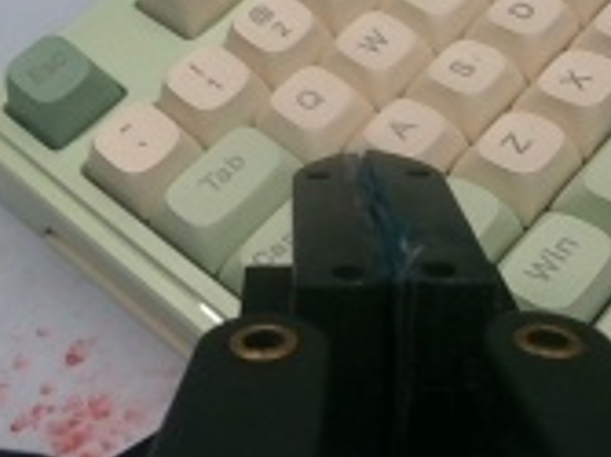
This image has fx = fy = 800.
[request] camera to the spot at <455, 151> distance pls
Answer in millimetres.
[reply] About 148 millimeters
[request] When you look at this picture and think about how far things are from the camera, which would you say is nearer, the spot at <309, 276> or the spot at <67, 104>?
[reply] The spot at <309, 276>
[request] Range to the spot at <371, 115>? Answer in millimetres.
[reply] About 156 millimeters
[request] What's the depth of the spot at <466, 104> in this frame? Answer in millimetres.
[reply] About 150 millimeters
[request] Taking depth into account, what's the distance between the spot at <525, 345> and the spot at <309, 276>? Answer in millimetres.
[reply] About 24 millimeters
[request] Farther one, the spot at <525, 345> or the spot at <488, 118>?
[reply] The spot at <488, 118>
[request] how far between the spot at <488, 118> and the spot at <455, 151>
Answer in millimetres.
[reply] About 10 millimeters
